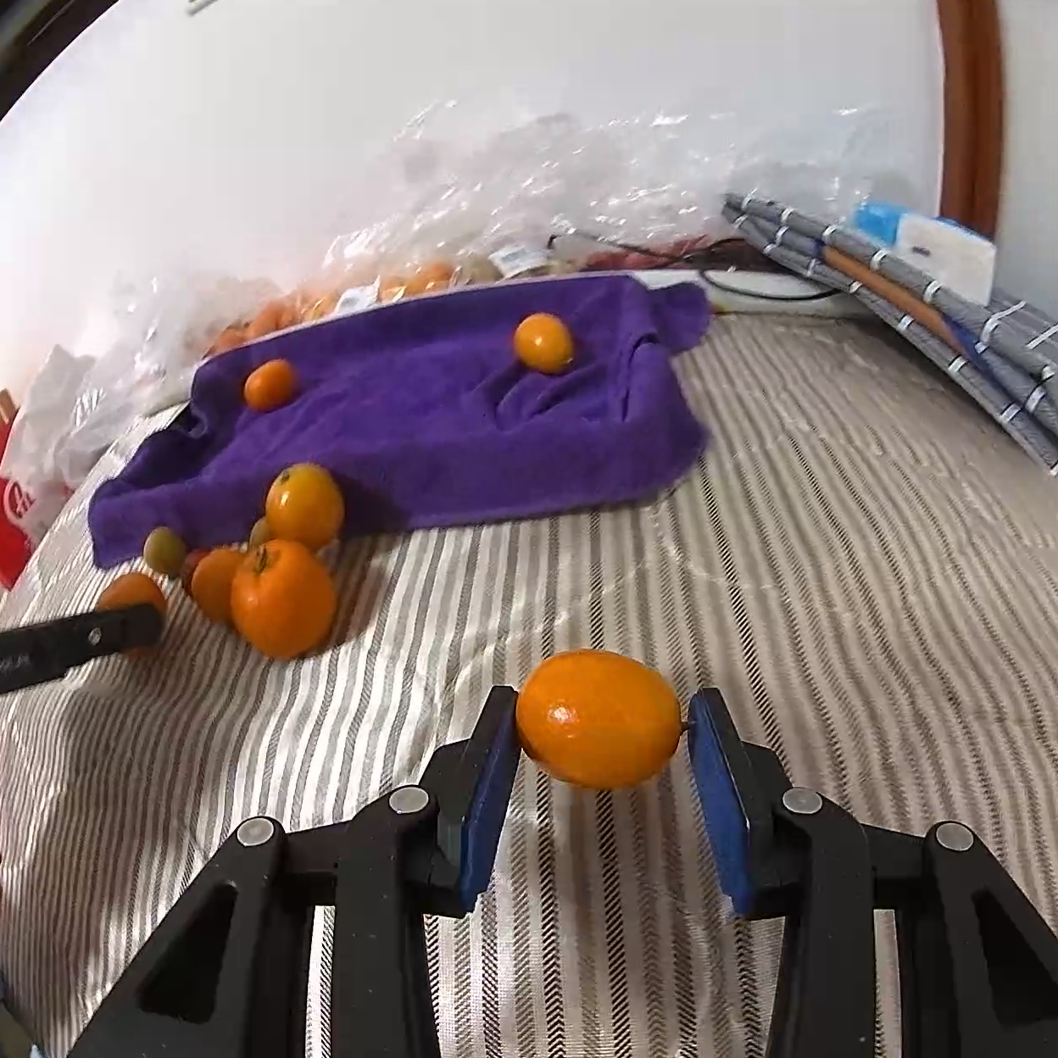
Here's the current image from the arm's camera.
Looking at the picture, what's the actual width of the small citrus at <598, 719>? Roughly 35 millimetres.
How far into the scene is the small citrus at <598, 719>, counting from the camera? Roughly 100 millimetres.
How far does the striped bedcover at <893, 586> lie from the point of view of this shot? Roughly 170 millimetres.
